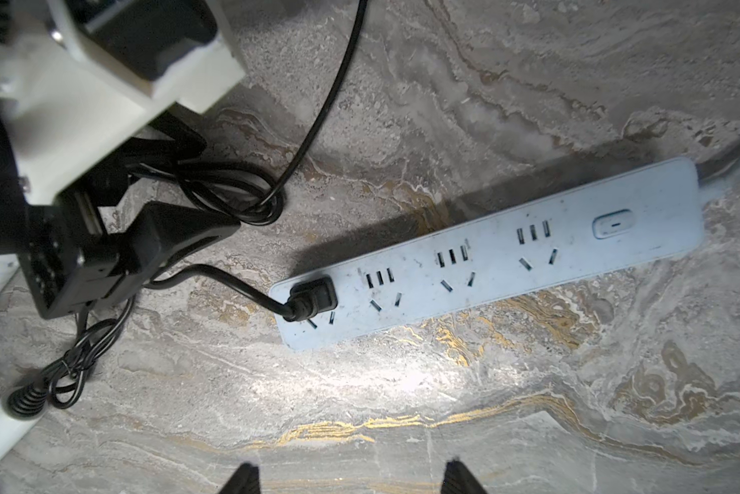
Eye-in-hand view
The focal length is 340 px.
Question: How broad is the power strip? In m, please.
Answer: The estimated width of the power strip is 0.043 metres.

